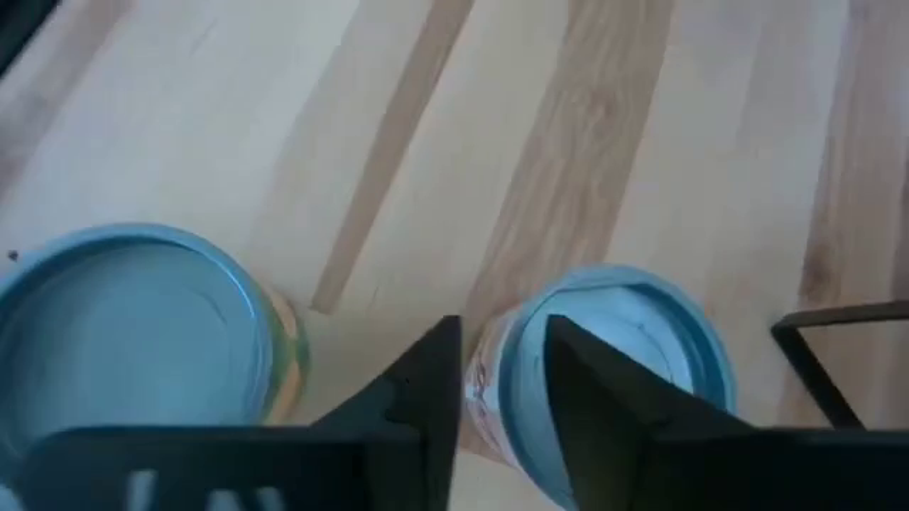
Input: Determine how far the end effector tips are from the blue lid seen at [642, 330].
Output: Around 35mm, I'd say.
